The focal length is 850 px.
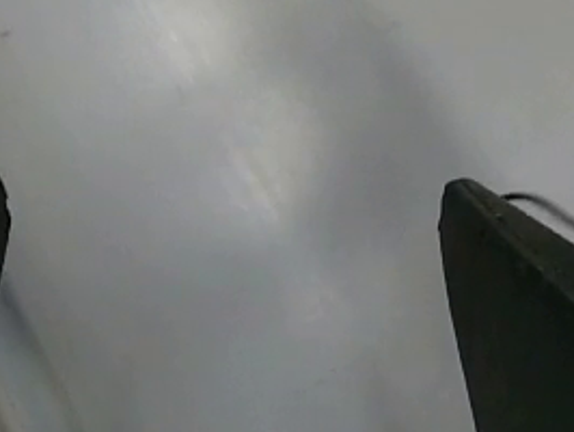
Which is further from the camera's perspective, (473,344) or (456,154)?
(456,154)

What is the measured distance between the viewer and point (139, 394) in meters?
0.321

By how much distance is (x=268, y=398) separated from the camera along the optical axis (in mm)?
319

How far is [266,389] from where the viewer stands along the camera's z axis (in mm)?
320

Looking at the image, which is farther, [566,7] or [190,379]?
[566,7]

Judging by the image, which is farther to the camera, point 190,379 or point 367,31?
point 367,31

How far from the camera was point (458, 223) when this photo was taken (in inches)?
5.49

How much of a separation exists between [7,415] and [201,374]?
73 mm

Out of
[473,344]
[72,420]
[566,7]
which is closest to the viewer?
[473,344]

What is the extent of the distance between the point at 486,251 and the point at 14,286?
24.7 cm

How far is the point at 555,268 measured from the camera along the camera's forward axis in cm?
10.3

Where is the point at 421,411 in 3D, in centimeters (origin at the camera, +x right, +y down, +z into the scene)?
(4.8, 6.8, 31.6)

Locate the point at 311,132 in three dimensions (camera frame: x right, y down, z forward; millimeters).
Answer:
(10, -33, 336)

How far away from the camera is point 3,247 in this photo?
14.9cm

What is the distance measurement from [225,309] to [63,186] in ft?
0.265

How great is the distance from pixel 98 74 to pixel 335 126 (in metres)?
0.100

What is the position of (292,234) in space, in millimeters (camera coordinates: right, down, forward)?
(2, 6, 330)

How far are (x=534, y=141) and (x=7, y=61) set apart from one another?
0.711 feet

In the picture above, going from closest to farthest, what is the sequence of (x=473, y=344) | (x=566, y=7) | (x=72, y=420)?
(x=473, y=344)
(x=72, y=420)
(x=566, y=7)

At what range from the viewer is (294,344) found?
0.322 meters

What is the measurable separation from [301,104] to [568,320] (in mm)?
254

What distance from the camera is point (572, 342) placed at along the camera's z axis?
9.2 cm

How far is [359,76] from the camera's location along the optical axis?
340 mm
